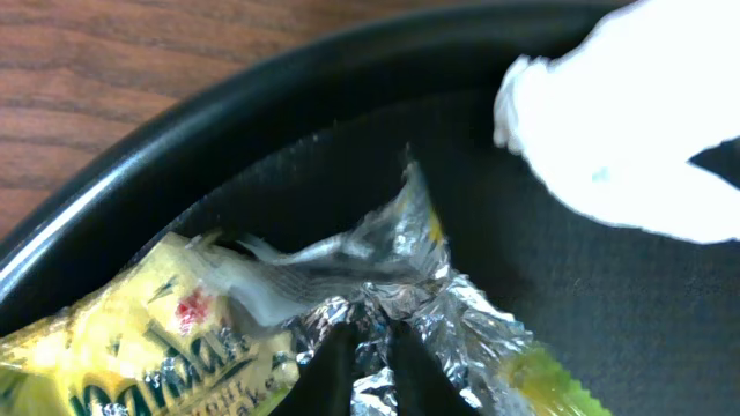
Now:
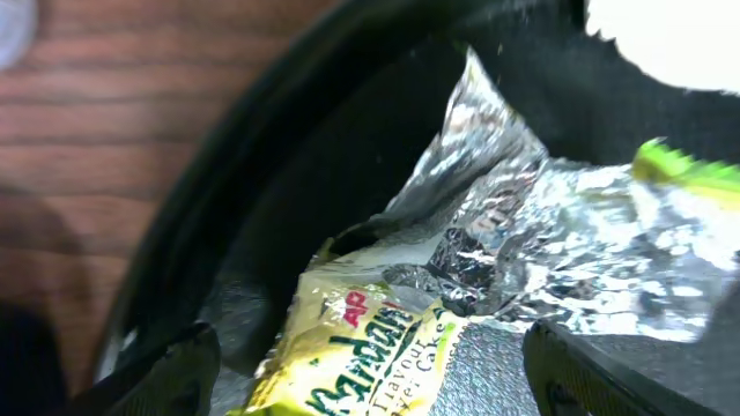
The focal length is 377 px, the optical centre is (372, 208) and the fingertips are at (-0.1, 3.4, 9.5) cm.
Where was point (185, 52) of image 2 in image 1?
[78, 100]
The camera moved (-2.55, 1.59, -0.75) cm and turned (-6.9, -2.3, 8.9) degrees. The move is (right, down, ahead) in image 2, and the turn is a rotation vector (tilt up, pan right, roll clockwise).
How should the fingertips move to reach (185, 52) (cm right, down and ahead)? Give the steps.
Same point in image 1: (78, 100)
Lens distortion: small
Corrected for the turn = (78, 100) rotated by (6.9, 2.3, -8.9) degrees = (75, 100)
Parallax in x = 75 - 185 = -110 px
Pixels from centre = 75 - 372 = -297 px
Depth = (focal length × move right - pixels from centre × move ahead) / parallax = (377 × (-2.55) - (-297) × (-0.75)) / (-110) = (-961.35 - 222.75) / (-110) = -1184.1 / (-110) = 10.8 cm
Right of the camera = (x - centre x) × depth / focal length = (185 - 372) × 10.8 / 377 = -5.4 cm
Down from the camera = (y - centre y) × depth / focal length = (52 - 208) × 10.8 / 377 = -4.5 cm
Offset = (right, down, depth) - fingertips = (-5.4, -4.5, 10.8) - (-0.1, 3.4, 9.5) = (-5.3, -7.9, 1.3) cm
Between the fingers? no
